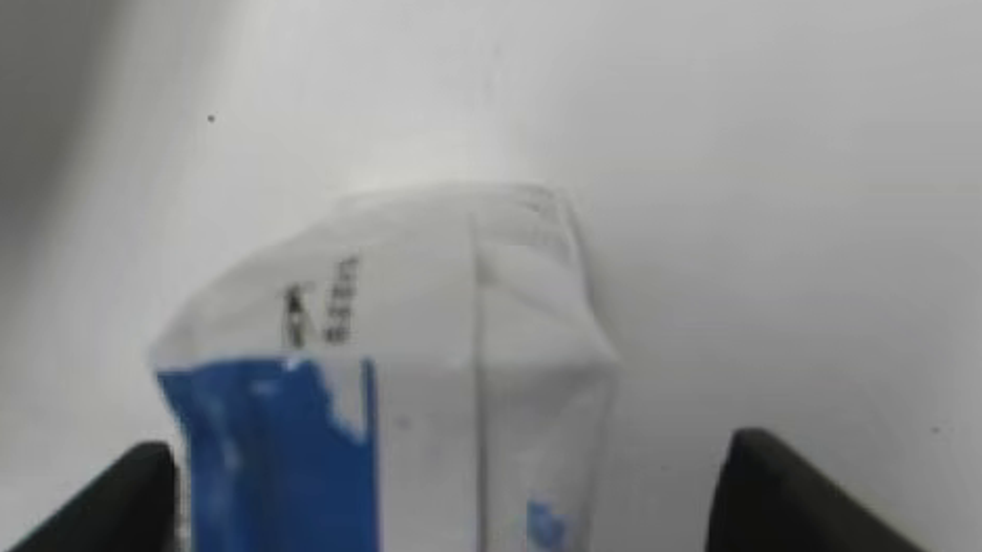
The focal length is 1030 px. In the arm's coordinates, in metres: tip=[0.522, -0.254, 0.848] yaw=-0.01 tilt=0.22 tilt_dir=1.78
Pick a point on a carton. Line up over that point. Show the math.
Carton: at (399, 538)
Going straight down, the gripper lands at: (454, 524)
Offset right in the picture ≈ -0.003 m
Offset up in the picture ≈ 0.014 m
Picture right, in the arm's axes = (cos(yaw), sin(yaw)) = (cos(-0.01), sin(-0.01)) = (1.000, -0.010)
Picture up, in the arm's axes = (-sin(yaw), cos(yaw)) = (0.010, 1.000)
Move = offset right · picture right + offset up · picture up = -0.003 · (1.000, -0.010) + 0.014 · (0.010, 1.000) = (-0.003, 0.014) m
New position = tip + move = (0.522, -0.254) + (-0.003, 0.014) = (0.519, -0.240) m
Length of the move = √((-0.003)² + 0.014²) = 0.014 m
Lined up before moving (within 0.02 m)? 0.014 < 0.02, so yes
